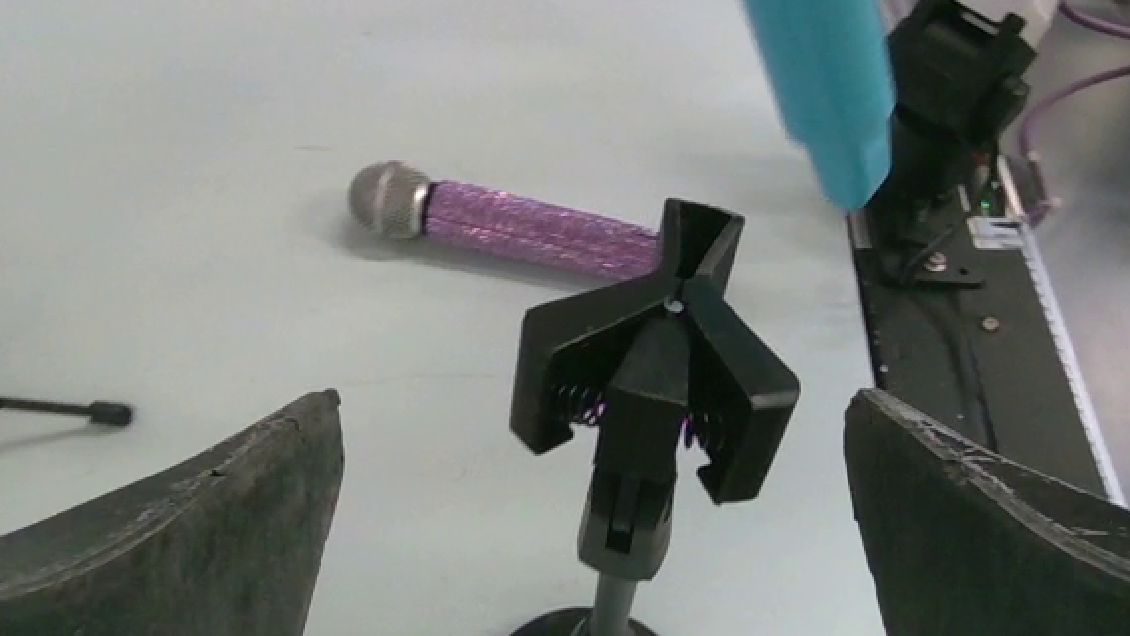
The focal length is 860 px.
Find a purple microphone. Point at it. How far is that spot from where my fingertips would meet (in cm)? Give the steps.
Where the fingertips would meet: pixel (591, 413), depth ≈ 14.9 cm
Purple microphone: pixel (548, 224), depth ≈ 54.4 cm
Forward = object depth − fingertip depth = 54.4 − 14.9 = 39.5 cm
Right of the fingertips ≈ -3.2 cm
Down from the fingertips ≈ -7.0 cm
Total distance = √(forward² + right² + down²) = √(39.5² + (-3.2)² + (-7.0)²) = 40.2 cm
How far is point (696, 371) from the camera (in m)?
0.160
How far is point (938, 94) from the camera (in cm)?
51.8
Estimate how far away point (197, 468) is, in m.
0.106
